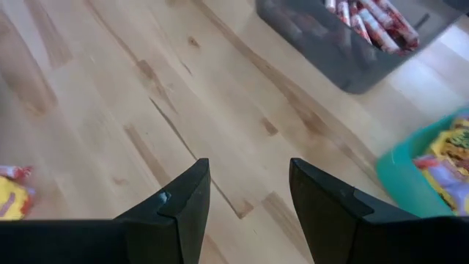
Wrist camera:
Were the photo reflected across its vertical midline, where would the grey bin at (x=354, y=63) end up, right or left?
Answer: Left
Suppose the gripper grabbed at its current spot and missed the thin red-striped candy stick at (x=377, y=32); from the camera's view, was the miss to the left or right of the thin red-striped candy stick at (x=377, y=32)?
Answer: Left
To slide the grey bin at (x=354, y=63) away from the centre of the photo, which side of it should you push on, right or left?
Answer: Left
